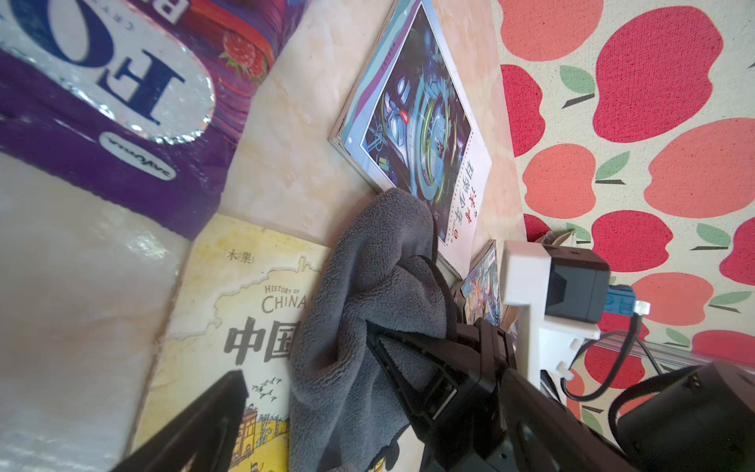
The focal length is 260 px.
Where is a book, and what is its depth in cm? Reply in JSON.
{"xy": [405, 131], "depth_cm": 24.1}
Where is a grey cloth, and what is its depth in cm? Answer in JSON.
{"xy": [381, 286], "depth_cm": 17.1}
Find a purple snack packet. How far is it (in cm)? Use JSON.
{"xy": [129, 81], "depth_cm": 9.0}
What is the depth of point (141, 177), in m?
0.104
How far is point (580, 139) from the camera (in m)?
0.499
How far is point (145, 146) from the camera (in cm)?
9.8
